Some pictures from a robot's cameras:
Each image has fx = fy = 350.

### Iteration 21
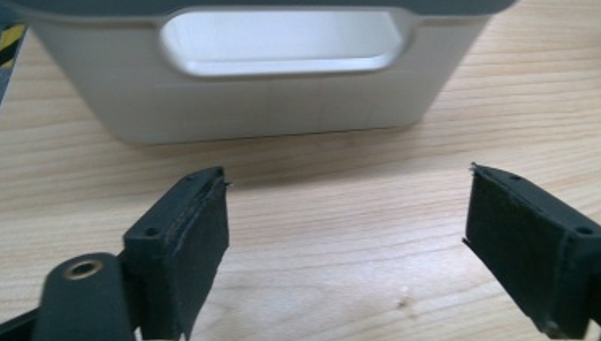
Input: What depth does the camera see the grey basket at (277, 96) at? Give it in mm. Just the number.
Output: 149
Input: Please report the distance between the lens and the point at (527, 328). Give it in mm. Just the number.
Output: 138

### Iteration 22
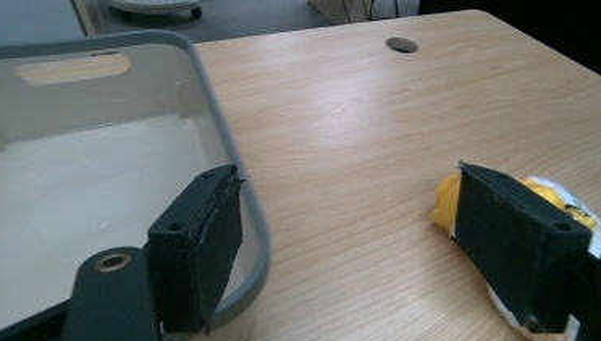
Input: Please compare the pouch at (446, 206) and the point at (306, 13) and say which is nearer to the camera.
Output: pouch at (446, 206)

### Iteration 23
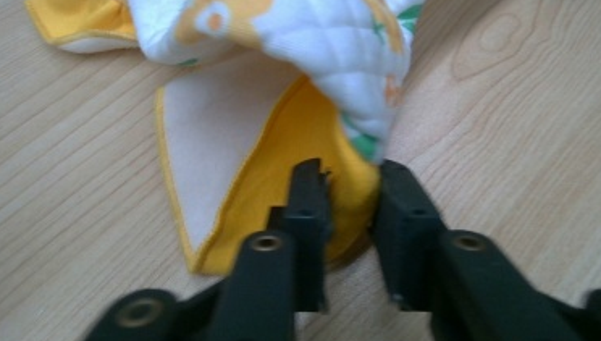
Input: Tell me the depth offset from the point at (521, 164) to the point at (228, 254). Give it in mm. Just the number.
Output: -21

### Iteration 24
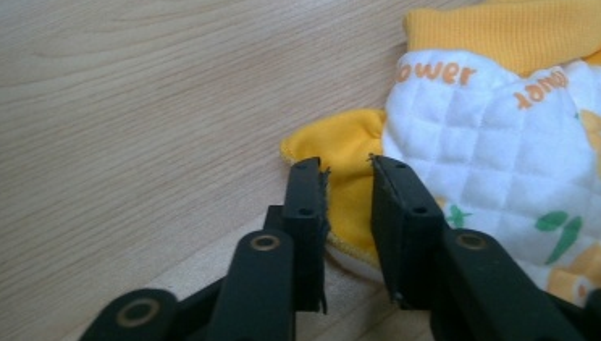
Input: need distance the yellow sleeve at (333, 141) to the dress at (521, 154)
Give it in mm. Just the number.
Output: 52
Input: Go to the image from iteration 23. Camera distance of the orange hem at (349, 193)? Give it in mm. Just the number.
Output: 86
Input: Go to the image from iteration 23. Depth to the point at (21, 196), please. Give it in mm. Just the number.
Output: 131
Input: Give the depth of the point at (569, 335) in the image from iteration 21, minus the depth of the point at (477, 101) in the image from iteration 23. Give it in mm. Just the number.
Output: -61
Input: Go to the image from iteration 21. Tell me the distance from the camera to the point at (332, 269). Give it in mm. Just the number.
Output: 145
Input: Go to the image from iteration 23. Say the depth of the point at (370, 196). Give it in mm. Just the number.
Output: 87
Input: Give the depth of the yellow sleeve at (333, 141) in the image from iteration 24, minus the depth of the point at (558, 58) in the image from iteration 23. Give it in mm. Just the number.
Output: -38
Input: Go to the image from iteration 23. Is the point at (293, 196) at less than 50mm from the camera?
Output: no
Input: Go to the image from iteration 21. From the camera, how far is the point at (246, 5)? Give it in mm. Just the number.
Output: 106
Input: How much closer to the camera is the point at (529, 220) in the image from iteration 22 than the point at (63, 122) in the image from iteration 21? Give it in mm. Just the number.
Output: 106
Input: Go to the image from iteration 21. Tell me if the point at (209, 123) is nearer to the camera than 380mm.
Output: yes
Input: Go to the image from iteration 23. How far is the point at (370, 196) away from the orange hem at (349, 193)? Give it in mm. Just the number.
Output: 5
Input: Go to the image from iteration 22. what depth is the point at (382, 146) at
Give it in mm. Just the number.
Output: 358
